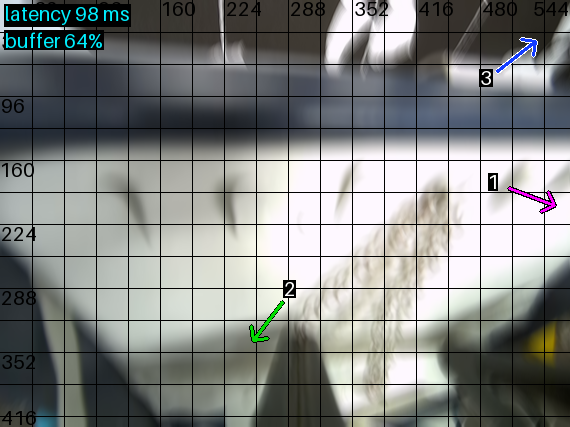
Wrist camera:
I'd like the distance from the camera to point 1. 0.080 meters.
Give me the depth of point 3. 0.380 meters.
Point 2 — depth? 0.100 meters.
